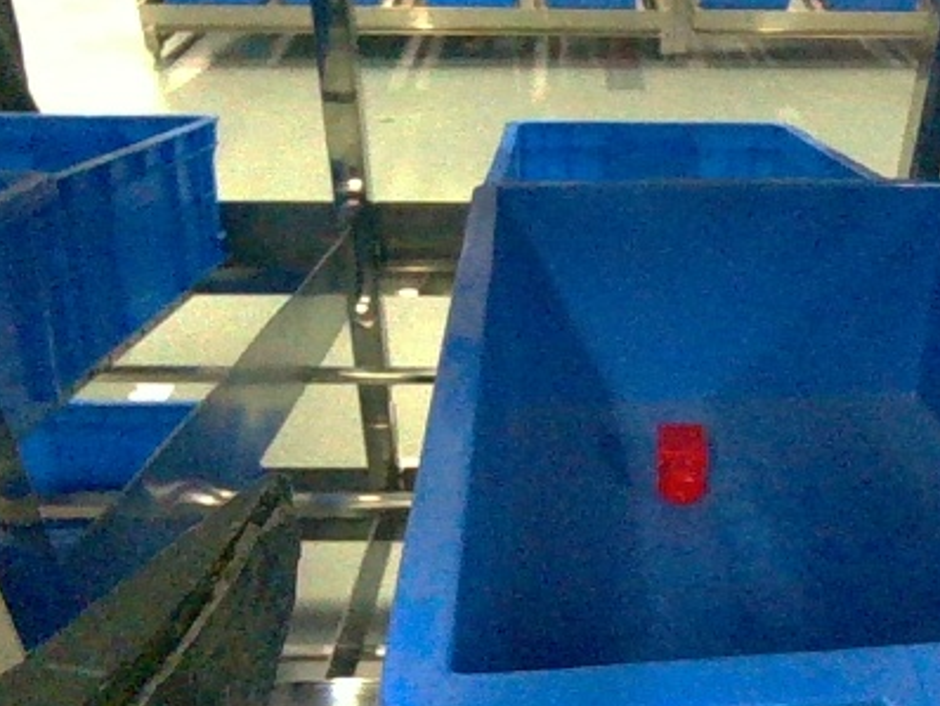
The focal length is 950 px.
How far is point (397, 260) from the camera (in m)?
1.124
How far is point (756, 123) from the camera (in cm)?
110.9
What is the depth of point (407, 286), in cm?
111.5
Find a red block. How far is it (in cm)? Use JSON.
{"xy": [683, 461], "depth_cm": 58.9}
